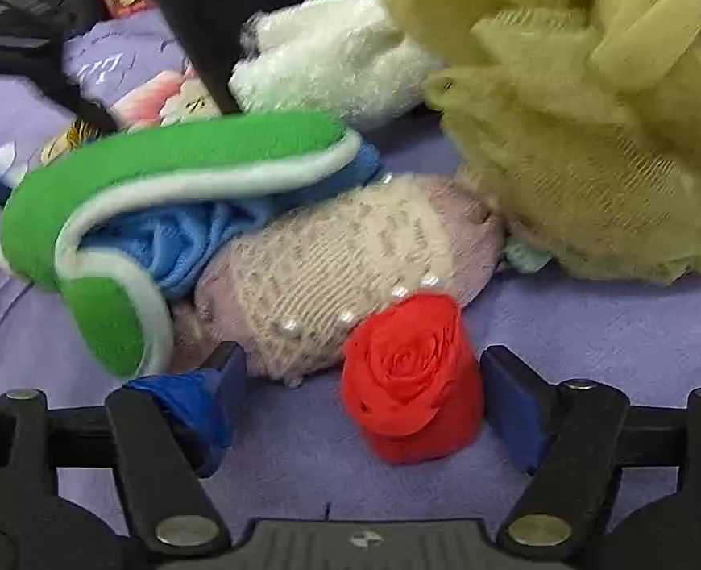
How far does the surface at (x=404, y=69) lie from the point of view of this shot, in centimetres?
~22.1 centimetres
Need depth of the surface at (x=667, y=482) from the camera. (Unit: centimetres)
~11.4 centimetres
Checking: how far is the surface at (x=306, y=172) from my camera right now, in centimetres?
~16.3 centimetres
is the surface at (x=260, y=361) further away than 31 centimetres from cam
no
